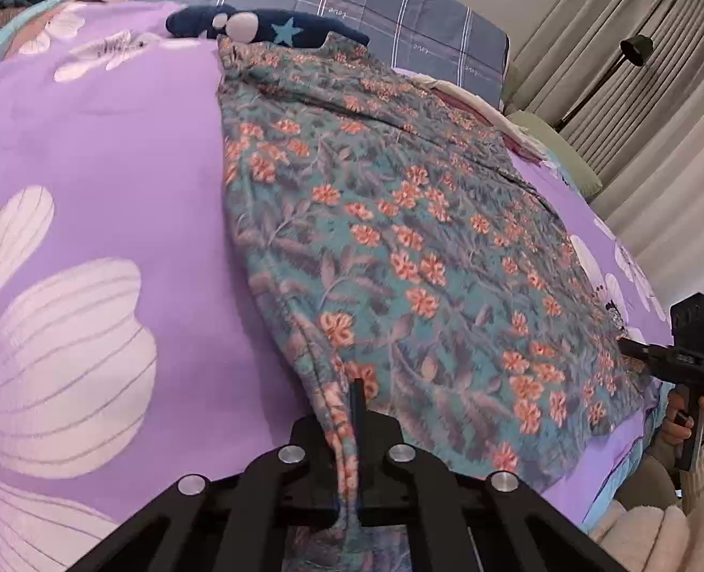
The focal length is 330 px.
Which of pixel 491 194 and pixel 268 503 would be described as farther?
pixel 491 194

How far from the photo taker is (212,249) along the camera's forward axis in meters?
0.129

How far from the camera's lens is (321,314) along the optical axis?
131mm

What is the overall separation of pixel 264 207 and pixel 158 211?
0.051 m

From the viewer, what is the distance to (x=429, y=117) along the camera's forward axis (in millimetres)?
391

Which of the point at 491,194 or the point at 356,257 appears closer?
the point at 356,257

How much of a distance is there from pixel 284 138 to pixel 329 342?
146 millimetres

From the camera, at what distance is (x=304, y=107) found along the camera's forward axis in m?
0.243

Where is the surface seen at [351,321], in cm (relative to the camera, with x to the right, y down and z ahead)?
(0.0, 1.4, 13.4)

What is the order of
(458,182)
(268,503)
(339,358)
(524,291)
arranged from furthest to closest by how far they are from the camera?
(458,182), (524,291), (339,358), (268,503)

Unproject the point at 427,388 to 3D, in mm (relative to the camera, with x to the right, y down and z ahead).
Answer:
(31, 41, 127)

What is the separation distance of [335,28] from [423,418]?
1.838 feet

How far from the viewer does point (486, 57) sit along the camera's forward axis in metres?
1.091

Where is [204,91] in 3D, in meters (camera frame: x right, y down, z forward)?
(-0.117, -0.159, 0.212)

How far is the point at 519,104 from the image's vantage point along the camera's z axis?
1.411 m

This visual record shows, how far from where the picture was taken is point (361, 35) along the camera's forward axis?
0.423m

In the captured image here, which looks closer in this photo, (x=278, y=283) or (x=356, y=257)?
(x=278, y=283)

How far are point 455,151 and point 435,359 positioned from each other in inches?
11.18

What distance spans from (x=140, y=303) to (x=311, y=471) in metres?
0.084

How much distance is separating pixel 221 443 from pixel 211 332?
0.039m

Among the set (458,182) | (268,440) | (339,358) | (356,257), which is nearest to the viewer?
(268,440)

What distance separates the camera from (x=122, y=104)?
170 millimetres

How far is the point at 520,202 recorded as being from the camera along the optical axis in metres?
0.347
